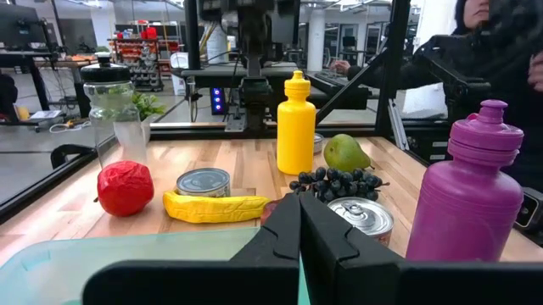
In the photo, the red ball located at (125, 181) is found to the left of the gripper.
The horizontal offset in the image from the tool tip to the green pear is 12.5 cm right.
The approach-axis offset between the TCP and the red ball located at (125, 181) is 24.7 cm.
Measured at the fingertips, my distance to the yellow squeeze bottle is 39.7 cm.
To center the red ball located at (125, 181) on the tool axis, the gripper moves 21.8 cm left and 10.9 cm down.
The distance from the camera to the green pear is 52.5 cm.
